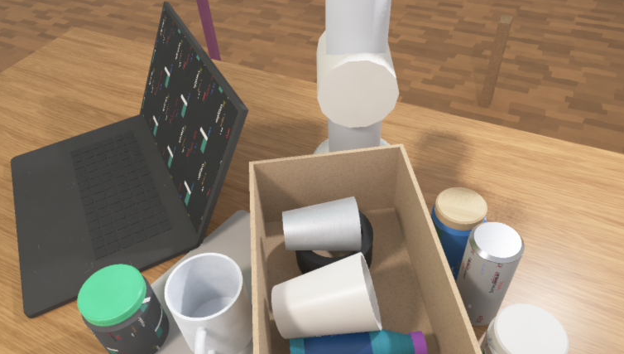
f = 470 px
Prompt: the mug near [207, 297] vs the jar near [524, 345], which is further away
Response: The mug

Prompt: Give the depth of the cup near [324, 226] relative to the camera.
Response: 55.1cm

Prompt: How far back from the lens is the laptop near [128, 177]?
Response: 76.0cm

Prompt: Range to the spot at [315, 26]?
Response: 281.7cm

